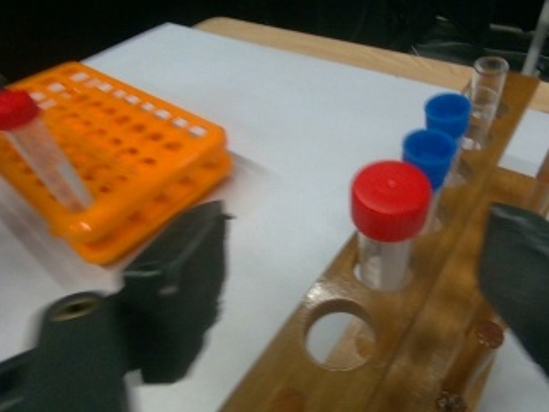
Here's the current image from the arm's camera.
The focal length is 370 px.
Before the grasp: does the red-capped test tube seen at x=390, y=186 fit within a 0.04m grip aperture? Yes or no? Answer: Yes
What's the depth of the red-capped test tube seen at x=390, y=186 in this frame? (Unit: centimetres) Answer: Approx. 9.6cm
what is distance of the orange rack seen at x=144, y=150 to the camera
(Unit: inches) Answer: Approx. 10.4in
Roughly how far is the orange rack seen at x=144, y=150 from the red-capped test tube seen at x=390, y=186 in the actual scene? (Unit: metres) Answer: Approx. 0.221m
